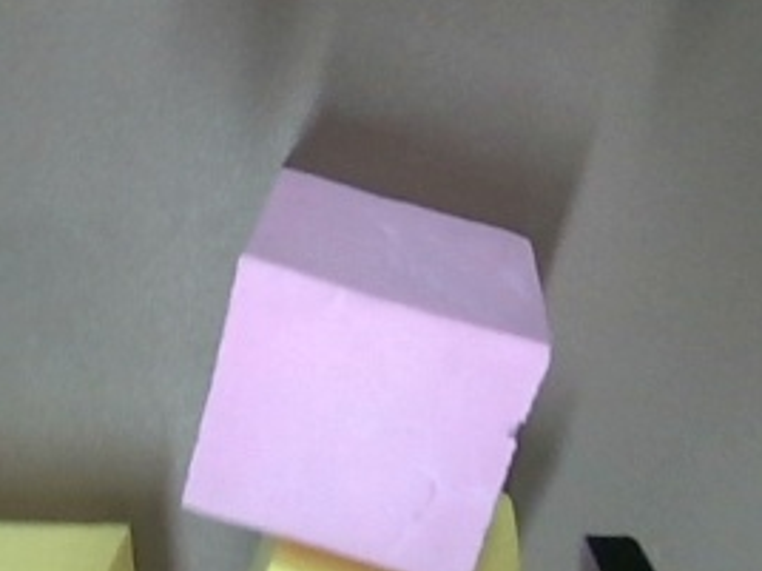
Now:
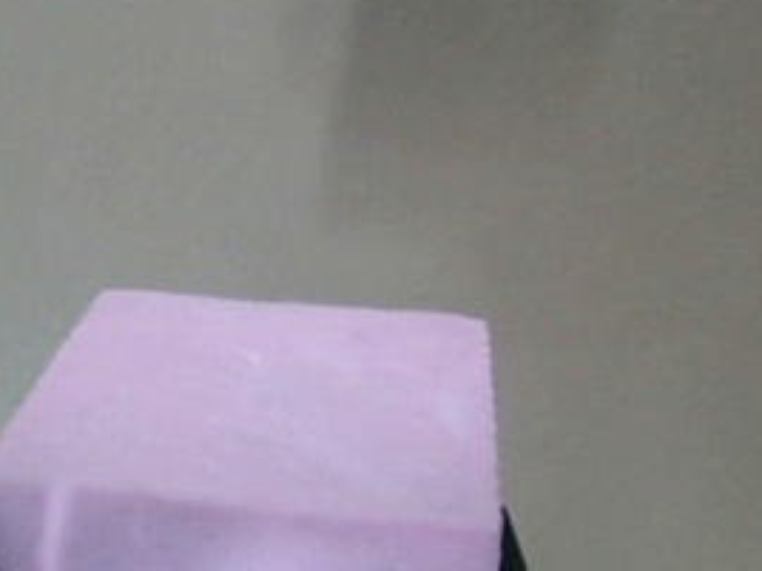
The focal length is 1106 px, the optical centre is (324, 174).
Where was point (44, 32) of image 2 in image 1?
out of view
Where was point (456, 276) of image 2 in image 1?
out of view
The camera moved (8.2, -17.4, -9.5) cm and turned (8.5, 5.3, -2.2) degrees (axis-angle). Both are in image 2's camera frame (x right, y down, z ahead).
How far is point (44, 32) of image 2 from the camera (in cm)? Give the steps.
Same point in image 1: out of view, so can't triangulate
Estimated depth ≈ 32.6 cm
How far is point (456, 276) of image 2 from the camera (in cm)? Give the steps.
Same point in image 1: out of view, so can't triangulate
Estimated depth ≈ 33.3 cm
